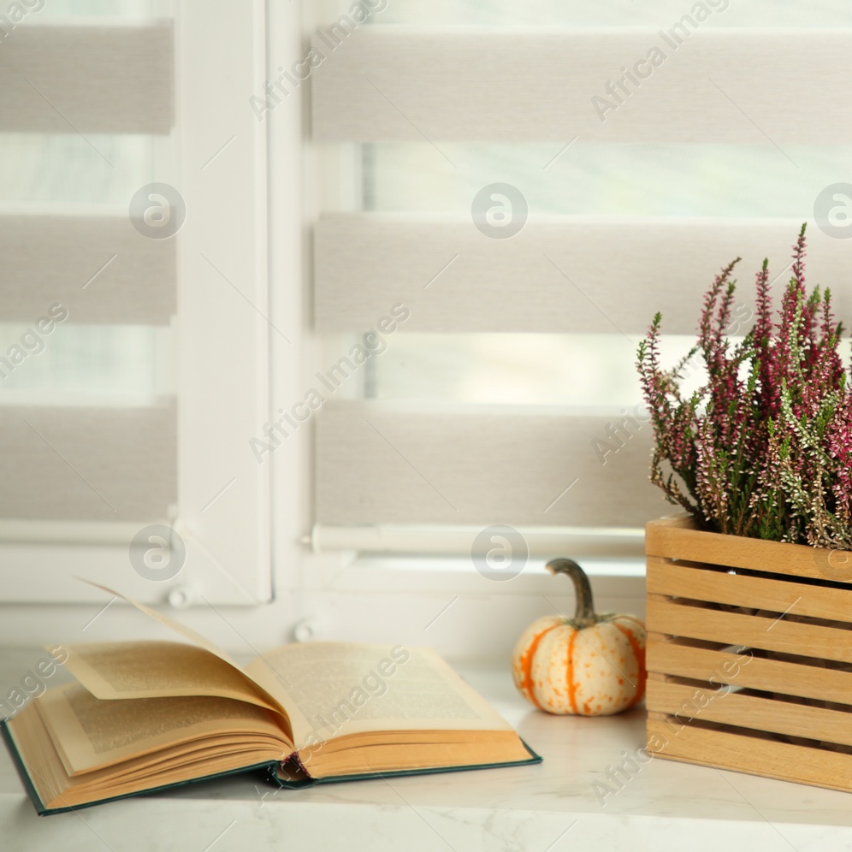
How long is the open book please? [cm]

25

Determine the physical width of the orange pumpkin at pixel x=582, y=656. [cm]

8

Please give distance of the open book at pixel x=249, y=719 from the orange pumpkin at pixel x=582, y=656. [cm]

19

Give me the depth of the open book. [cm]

86

